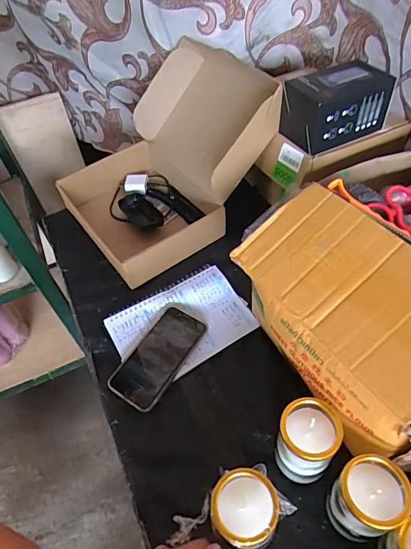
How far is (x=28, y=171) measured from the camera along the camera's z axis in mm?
1234

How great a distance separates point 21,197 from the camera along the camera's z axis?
3.596ft

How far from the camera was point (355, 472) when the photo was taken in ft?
1.342

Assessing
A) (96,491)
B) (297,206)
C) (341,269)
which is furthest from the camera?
(96,491)

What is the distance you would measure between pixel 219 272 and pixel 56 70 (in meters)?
0.718

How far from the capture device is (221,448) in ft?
1.738

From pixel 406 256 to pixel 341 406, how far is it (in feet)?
0.587

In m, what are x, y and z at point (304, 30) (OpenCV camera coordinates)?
(0.202, -0.499, 0.822)

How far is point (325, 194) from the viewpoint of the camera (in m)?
0.502

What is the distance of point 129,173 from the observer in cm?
85.1

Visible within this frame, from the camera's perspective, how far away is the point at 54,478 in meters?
1.245

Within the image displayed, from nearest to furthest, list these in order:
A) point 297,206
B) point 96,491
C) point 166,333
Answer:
point 297,206 < point 166,333 < point 96,491

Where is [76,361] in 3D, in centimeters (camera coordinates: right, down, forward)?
(-40.4, 27.2, 126.0)

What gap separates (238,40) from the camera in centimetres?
80.8

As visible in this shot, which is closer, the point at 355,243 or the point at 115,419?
the point at 355,243

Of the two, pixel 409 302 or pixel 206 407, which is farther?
pixel 206 407

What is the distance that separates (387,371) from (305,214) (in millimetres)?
209

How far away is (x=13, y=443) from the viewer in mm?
1322

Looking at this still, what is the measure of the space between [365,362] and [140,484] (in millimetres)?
319

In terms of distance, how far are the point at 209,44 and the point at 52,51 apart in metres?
0.385

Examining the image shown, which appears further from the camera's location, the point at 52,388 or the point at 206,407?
the point at 52,388

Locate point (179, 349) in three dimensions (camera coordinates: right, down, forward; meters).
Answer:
(-0.040, 0.115, 0.616)
